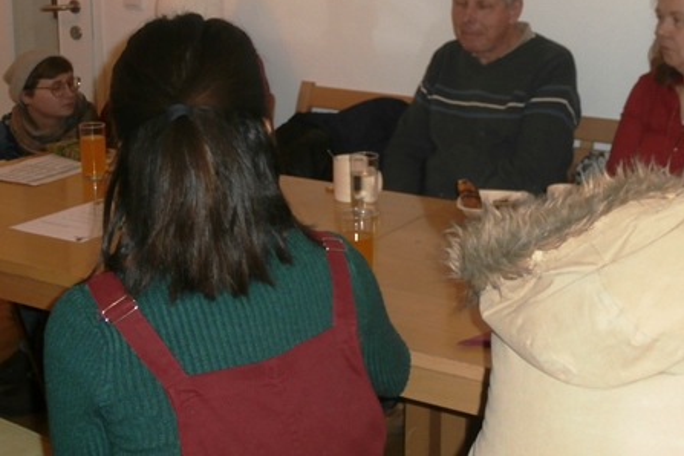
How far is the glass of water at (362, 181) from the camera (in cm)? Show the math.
Opposite edges: (364, 152), (365, 209)
Actual size ≈ 12.9 cm
Apparent size = √((365 - 364)² + (209 - 152)²) = 57 px
Focal length ≈ 1070 px
Distance = focal length × actual size / apparent size = 1070 × 12.9 / 57 = 242.2 cm
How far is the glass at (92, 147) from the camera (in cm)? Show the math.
Opposite edges: (91, 121), (95, 180)
Actual size ≈ 14.3 cm
Apparent size = √((95 - 91)² + (180 - 121)²) = 59 px
Distance = focal length × actual size / apparent size = 1070 × 14.3 / 59 = 259.3 cm
